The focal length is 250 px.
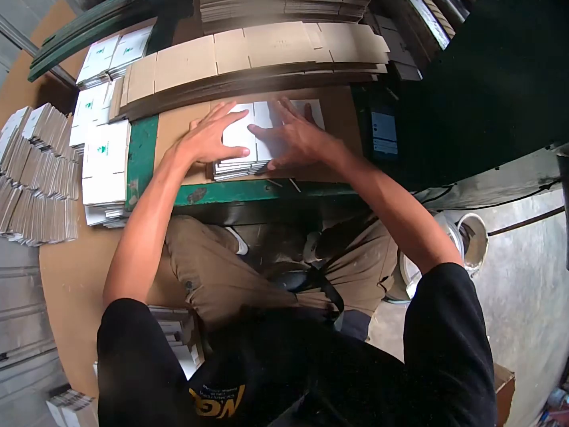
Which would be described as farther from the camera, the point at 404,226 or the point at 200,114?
the point at 200,114

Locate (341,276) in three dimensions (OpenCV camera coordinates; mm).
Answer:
(147, 158, 600)

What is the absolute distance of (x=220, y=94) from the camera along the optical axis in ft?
1.765

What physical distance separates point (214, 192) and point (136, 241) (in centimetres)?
25.3

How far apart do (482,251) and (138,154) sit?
1645 millimetres

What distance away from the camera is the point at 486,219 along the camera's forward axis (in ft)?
4.318

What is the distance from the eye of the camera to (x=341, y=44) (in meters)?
0.474

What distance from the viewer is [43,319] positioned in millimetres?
1039

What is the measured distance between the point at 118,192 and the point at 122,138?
0.148 metres

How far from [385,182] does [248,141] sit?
280 millimetres

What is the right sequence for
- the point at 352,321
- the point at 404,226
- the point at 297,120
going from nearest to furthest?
the point at 404,226, the point at 297,120, the point at 352,321

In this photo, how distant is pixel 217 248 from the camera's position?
605mm

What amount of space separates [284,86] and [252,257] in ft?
2.680

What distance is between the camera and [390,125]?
554mm

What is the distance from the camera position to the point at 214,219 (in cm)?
109.1

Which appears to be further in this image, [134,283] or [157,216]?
[157,216]

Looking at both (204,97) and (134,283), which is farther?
(204,97)

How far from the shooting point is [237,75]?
47.1cm

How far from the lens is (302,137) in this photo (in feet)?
1.358

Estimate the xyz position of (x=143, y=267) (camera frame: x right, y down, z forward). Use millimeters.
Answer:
(-198, 76, 298)

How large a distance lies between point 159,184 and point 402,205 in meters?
0.372

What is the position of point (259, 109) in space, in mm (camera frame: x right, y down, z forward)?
(-50, -226, 498)

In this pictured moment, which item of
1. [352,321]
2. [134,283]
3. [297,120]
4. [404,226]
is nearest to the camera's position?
[134,283]
